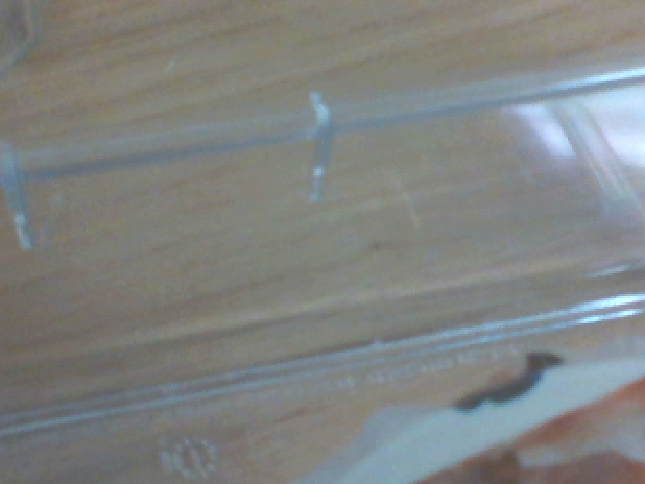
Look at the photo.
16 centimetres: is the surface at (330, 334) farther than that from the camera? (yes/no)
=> Yes
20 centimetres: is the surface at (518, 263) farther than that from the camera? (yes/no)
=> Yes
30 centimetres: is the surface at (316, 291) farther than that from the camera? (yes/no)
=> No
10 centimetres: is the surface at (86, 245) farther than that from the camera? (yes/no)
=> Yes
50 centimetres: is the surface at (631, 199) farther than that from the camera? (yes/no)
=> No
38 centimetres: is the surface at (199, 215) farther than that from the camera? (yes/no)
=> No
